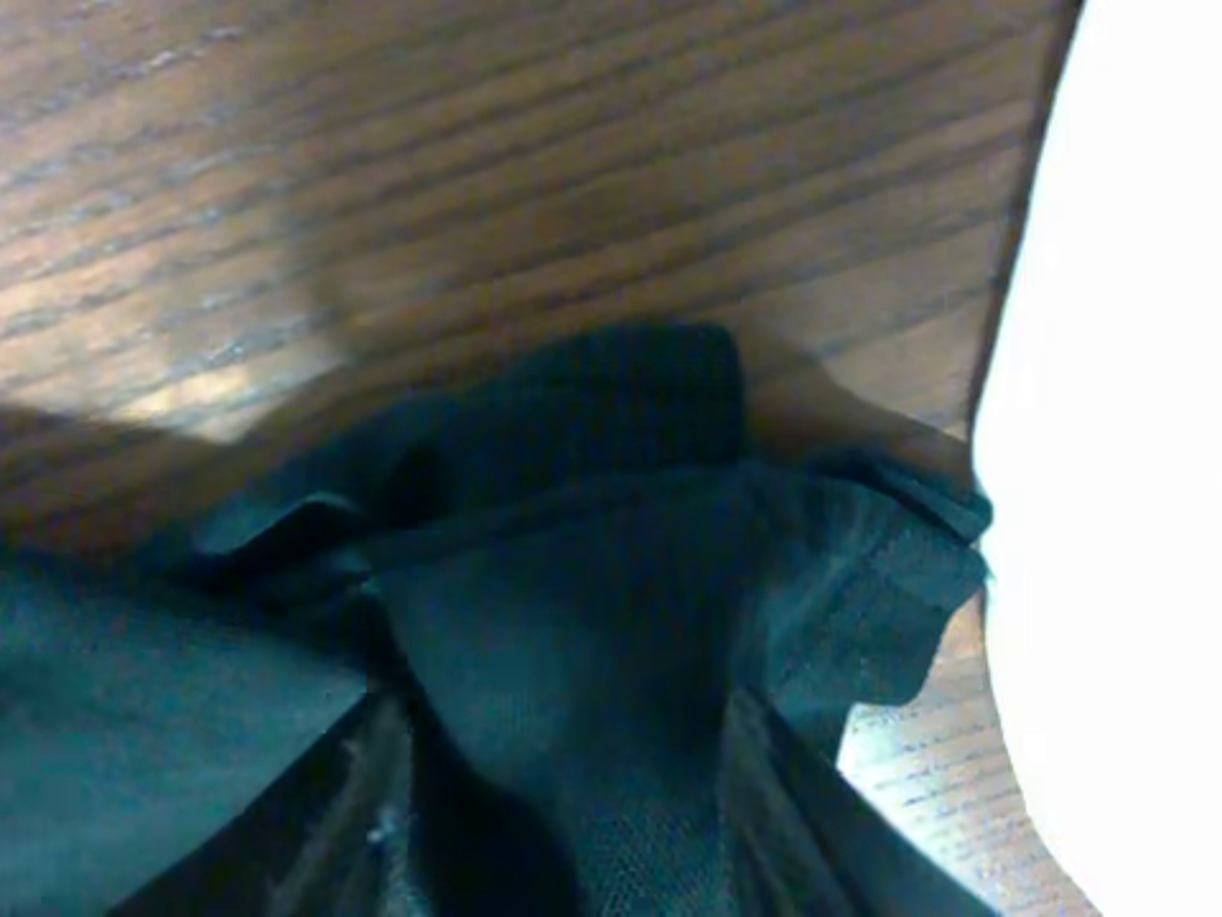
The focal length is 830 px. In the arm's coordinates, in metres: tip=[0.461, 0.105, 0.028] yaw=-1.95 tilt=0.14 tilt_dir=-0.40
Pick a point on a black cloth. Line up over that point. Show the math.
Black cloth: pixel (596, 587)
Where the gripper would land: (561, 729)
Error right in the picture ≈ 0.005 m
Error up in the picture ≈ 0.015 m
Picture right, in the arm's axes = (cos(yaw), sin(yaw)) = (cos(-1.95), sin(-1.95)) = (-0.370, -0.929)
Picture up, in the arm's axes = (-sin(yaw), cos(yaw)) = (0.929, -0.370)
Move = error right × picture right + error up × picture up = 0.005 × (-0.370, -0.929) + 0.015 × (0.929, -0.370) = (0.012, -0.010) m
Goal = tip + move = (0.461, 0.105) + (0.012, -0.010) = (0.473, 0.095) m
Length of the move = √(0.012² + (-0.010)²) = 0.016 m
Lined up already (within 0.02 m)? 0.016 < 0.02, so yes
